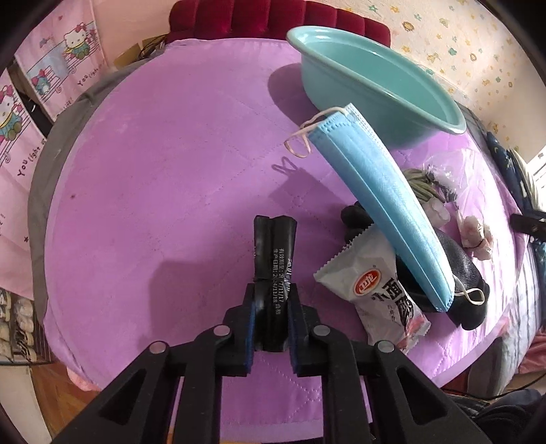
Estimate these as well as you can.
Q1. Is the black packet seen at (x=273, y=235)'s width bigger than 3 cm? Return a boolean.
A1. False

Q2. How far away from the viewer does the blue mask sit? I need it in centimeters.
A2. 10

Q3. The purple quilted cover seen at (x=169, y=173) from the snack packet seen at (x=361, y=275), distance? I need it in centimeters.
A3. 19

